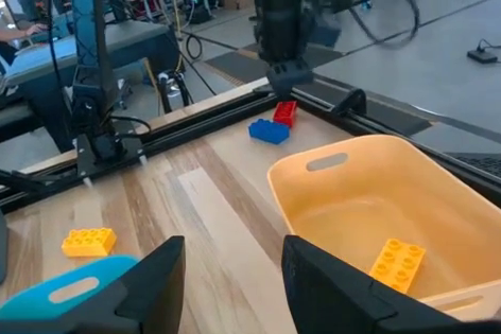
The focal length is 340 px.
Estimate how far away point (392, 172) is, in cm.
36.5
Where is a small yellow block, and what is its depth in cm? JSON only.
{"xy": [87, 243], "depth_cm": 44.3}
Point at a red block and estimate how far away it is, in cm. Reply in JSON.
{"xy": [286, 109], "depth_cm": 60.7}
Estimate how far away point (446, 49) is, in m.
2.898
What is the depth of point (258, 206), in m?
0.449
